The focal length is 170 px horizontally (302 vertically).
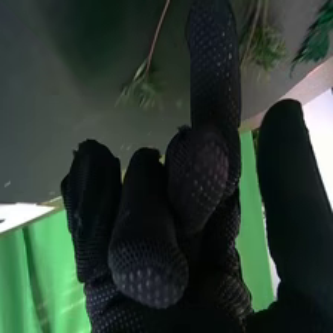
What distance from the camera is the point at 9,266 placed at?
105.7cm

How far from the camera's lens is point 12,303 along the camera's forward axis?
1.04 m

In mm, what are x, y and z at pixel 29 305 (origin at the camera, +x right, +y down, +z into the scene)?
(-886, 502, 1061)

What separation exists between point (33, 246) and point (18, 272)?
0.11 meters

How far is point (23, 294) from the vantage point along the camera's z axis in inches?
41.76

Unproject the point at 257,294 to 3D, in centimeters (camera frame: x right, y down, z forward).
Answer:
(68.0, 55.3, 126.1)

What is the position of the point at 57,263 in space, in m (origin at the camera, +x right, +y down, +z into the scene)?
(-0.748, 0.374, 1.124)

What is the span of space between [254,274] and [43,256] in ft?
4.95

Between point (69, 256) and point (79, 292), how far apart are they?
15.4cm

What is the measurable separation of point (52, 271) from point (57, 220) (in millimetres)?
187

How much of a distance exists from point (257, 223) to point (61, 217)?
147.5cm

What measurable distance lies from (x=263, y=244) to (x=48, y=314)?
1.57 metres

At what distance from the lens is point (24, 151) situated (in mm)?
147

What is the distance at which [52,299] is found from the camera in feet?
3.59

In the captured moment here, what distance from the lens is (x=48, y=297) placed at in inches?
42.87

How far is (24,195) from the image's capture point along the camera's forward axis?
0.709ft

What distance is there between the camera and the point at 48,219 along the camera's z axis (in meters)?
1.14

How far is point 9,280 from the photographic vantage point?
1050mm
